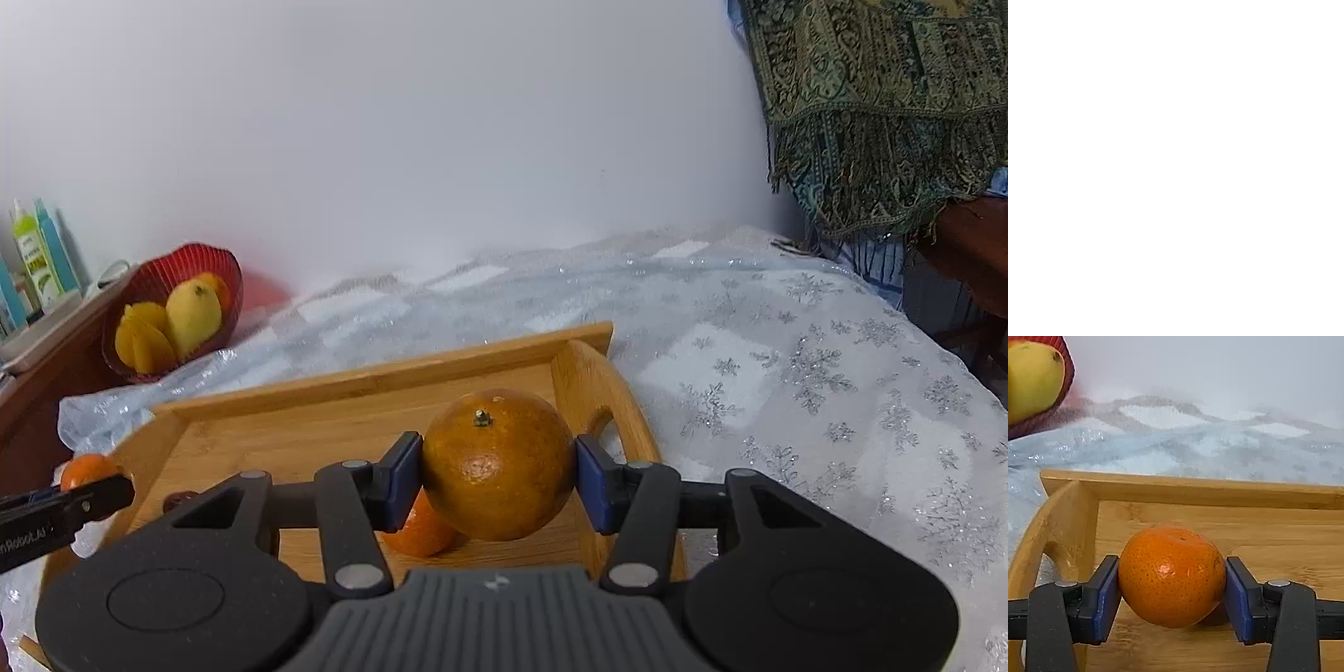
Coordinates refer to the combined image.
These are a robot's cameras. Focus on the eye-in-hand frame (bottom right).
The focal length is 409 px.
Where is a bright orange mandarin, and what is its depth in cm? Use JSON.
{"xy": [1172, 584], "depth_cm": 12.7}
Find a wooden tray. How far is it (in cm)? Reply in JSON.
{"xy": [1287, 488], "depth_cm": 30.6}
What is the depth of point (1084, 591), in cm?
11.0
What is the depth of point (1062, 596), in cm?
9.6
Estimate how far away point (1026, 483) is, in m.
0.301
